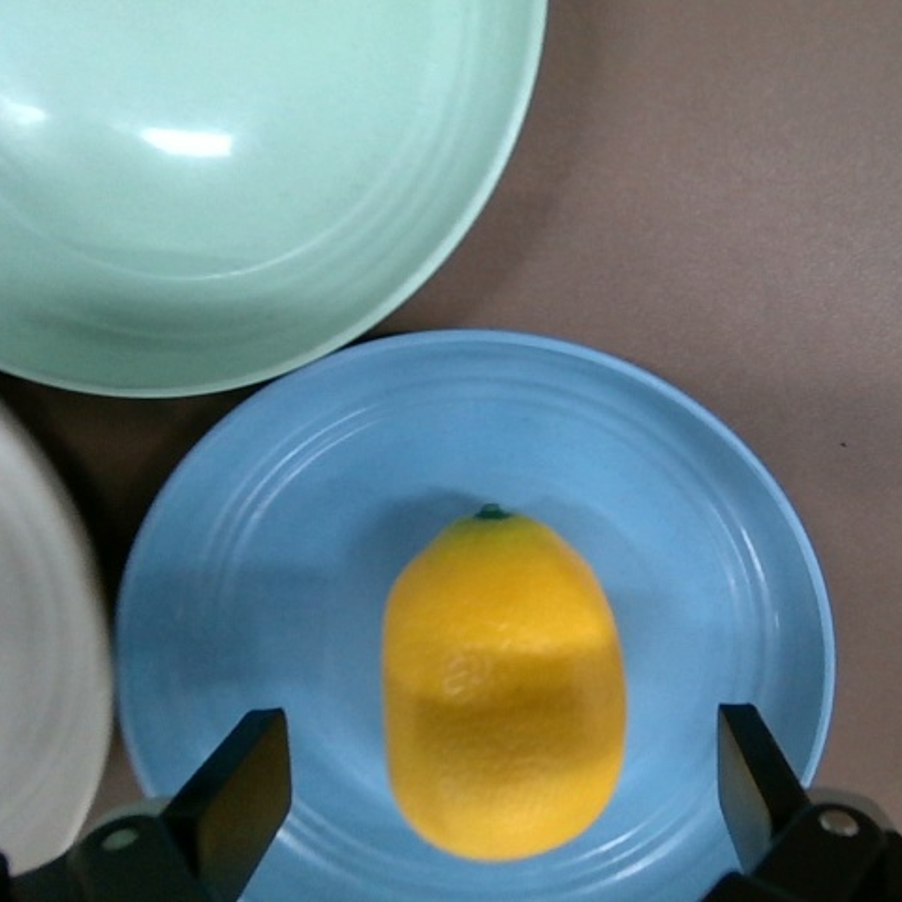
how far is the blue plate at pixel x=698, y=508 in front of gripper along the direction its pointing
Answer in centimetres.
about 4.5 cm
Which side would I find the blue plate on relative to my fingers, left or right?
right
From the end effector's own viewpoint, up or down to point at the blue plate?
up
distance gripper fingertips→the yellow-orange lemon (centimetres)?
about 0.8 cm
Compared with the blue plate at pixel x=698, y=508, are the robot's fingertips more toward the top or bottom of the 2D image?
bottom
